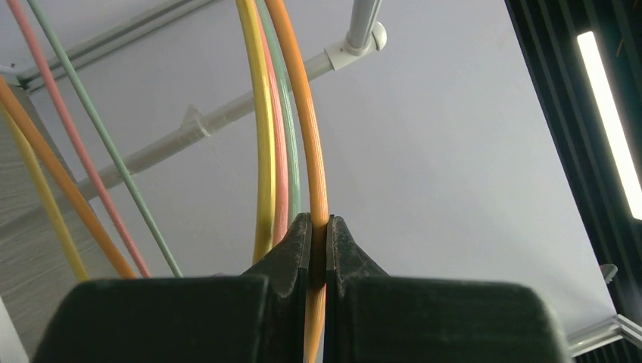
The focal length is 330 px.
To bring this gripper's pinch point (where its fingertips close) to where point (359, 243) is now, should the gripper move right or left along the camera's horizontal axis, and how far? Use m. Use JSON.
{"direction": "right", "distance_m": 0.088}

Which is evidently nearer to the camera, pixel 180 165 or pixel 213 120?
pixel 213 120

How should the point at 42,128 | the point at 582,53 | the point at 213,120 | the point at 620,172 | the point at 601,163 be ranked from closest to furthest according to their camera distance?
the point at 213,120 → the point at 42,128 → the point at 582,53 → the point at 620,172 → the point at 601,163

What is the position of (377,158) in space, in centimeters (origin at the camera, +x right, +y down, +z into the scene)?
(11.9, -5.3, 68.8)

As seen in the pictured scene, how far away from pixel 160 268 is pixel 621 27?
2.302 m

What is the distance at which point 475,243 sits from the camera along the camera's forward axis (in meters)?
0.719

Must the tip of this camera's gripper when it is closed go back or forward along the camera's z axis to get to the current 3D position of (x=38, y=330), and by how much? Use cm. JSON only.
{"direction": "forward", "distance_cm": 30.2}

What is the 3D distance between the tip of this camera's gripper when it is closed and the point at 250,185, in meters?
0.553

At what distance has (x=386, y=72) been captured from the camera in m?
0.666

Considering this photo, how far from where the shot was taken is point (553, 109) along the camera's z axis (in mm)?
2130

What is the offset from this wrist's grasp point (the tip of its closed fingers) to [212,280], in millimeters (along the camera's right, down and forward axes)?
(-9, -8, -116)

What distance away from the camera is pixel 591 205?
2155mm

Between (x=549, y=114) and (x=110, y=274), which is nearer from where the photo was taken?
(x=110, y=274)

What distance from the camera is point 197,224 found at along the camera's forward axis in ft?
2.277

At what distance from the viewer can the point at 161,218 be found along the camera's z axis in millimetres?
692

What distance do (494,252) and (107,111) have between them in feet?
2.871

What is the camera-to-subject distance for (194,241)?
0.700m

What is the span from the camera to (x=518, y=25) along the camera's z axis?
84.52 inches

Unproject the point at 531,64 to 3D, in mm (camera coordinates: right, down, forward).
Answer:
(1410, -796, 2160)

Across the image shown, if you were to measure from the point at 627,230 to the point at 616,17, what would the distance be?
131.0 centimetres

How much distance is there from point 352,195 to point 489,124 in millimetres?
325

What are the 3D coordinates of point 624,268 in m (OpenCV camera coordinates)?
(1.971, 0.552, 2.096)

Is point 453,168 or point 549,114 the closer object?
point 453,168

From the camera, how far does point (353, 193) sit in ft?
2.283

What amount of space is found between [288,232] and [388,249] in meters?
0.633

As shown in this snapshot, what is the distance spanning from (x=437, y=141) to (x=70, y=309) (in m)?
0.717

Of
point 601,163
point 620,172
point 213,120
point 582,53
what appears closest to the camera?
point 213,120
